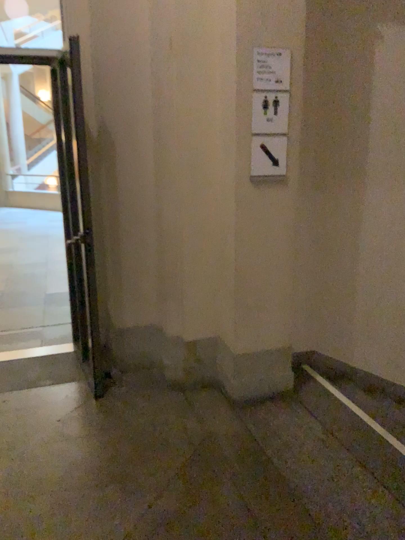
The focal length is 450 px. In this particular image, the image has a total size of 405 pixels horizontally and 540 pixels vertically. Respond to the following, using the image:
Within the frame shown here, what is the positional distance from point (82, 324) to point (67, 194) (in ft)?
3.30

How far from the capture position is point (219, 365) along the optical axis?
9.35 feet

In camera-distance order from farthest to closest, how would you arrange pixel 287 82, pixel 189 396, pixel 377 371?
1. pixel 377 371
2. pixel 189 396
3. pixel 287 82

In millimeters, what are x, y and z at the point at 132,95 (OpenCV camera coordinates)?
(-436, -1075, 2803)

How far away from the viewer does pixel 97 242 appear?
117 inches

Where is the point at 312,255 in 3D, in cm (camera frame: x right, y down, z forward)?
(76, -9, 316)

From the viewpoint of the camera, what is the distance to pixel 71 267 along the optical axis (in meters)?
2.89

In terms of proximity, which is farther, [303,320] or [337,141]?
[303,320]

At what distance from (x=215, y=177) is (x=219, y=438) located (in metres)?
1.49

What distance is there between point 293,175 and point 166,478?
191 centimetres

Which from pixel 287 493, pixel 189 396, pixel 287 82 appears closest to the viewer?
pixel 287 493

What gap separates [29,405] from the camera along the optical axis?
2.80m

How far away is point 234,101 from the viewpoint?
238 cm

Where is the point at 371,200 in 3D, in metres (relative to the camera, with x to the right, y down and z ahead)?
(1.19, -0.48, 3.20)

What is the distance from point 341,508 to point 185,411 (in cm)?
105

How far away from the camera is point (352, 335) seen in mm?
3441

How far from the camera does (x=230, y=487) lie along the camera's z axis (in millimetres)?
2104

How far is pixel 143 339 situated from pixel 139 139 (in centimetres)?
137

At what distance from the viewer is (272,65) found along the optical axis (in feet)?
7.77

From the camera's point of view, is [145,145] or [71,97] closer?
[71,97]

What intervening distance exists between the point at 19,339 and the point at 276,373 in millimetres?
2199

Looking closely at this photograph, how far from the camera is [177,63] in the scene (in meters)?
2.54

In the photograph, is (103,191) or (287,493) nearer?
(287,493)
